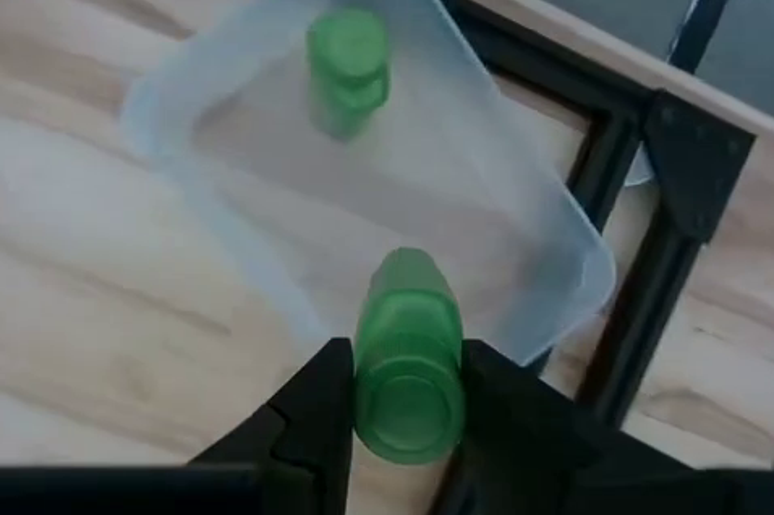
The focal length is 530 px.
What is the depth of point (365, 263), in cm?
27.4
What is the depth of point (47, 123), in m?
0.25
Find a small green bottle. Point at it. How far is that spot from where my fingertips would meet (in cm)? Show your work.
Where the fingertips would meet: at (409, 361), depth ≈ 10.9 cm
Small green bottle: at (408, 331), depth ≈ 9.7 cm
Forward = object depth − fingertip depth = 9.7 − 10.9 = -1.2 cm
Right of the fingertips ≈ -0.1 cm
Down from the fingertips ≈ -0.8 cm
Total distance = √(forward² + right² + down²) = √((-1.2)² + (-0.1)² + (-0.8)²) = 1.4 cm
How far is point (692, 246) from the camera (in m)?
0.28
